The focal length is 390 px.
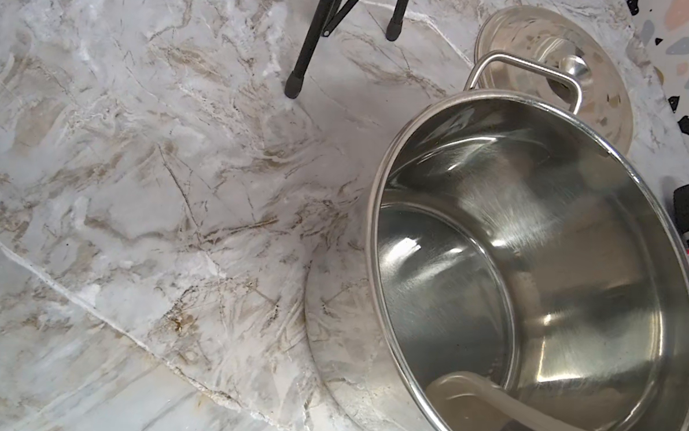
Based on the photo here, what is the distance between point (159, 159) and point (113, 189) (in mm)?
52

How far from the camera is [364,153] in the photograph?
1.530 feet

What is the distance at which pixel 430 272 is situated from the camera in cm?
44.2

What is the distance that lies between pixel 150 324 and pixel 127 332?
0.02 m

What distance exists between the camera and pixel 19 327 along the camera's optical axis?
0.28 meters

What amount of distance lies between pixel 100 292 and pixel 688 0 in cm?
97.5

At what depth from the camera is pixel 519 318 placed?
0.45 metres

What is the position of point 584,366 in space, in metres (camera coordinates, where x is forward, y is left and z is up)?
(0.377, -0.215, -0.131)

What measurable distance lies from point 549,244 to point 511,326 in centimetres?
9.5

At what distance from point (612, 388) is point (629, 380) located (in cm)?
1.4

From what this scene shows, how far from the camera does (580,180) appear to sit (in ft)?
1.23

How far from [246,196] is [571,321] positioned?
0.34m

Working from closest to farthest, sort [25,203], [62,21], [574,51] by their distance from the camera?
[25,203], [62,21], [574,51]

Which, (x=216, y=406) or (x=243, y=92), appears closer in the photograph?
(x=216, y=406)

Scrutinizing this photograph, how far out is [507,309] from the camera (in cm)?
45.8

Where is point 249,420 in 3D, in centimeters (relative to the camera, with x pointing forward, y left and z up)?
(31.9, 8.5, -17.0)

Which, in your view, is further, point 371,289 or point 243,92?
point 243,92

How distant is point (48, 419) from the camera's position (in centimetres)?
26.2

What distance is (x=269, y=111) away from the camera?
17.25 inches

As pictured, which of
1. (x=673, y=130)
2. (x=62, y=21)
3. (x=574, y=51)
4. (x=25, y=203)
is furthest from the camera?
(x=673, y=130)

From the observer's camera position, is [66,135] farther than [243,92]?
No

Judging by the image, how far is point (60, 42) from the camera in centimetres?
37.4

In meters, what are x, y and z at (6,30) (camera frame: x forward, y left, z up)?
(0.357, 0.331, 0.170)
